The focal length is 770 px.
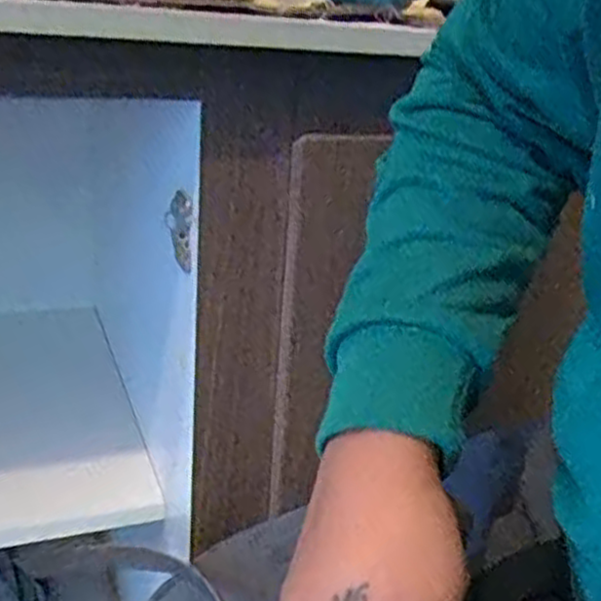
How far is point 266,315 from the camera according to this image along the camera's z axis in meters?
0.532

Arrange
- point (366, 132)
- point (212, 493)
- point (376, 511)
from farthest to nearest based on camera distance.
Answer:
point (212, 493), point (366, 132), point (376, 511)

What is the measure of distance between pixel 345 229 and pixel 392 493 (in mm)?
259

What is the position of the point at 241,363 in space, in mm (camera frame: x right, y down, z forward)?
(-41, 44, 538)

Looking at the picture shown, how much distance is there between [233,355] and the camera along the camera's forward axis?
1.752 ft

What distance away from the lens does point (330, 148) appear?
0.496 m

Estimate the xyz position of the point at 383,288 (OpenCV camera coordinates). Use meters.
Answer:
(0.038, -0.005, 0.352)

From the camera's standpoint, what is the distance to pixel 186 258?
0.522 metres

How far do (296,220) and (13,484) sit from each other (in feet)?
1.393

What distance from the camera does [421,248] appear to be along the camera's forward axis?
14.16 inches

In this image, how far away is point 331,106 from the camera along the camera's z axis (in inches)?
19.40

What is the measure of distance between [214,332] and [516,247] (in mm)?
230

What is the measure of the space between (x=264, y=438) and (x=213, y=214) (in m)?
0.173

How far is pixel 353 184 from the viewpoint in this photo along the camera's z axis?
0.519m

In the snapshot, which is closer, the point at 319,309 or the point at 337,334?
the point at 337,334

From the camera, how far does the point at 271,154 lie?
0.485 m

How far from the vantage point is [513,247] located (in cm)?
36.8

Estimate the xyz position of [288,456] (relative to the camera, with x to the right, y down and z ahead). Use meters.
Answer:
(-0.009, 0.115, 0.567)

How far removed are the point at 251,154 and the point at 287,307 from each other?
0.361 ft

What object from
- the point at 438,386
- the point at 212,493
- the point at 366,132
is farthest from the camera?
the point at 212,493

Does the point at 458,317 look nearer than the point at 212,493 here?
Yes

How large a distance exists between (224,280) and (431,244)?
192 mm

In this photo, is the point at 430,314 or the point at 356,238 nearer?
the point at 430,314
